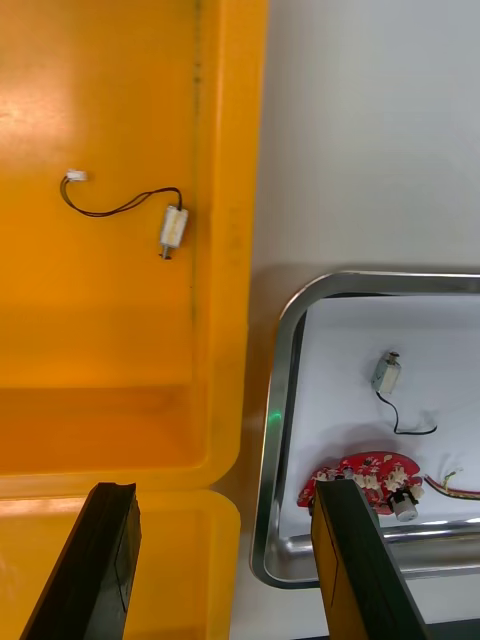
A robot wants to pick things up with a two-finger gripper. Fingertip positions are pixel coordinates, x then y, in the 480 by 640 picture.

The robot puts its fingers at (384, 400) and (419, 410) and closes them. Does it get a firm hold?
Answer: No

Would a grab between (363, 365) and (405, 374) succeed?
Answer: Yes

